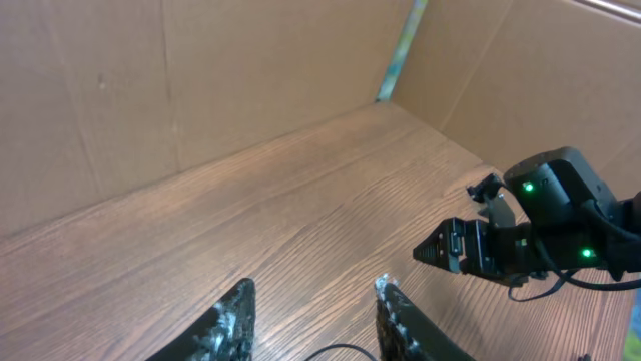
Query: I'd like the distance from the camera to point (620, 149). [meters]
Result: 0.721 m
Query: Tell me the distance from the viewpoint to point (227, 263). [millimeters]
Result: 558 mm
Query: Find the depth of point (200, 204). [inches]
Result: 25.1 in
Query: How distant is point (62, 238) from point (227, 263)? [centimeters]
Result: 27.0 cm
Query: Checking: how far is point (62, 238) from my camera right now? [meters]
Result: 0.529 m
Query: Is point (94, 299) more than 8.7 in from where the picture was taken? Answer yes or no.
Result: yes
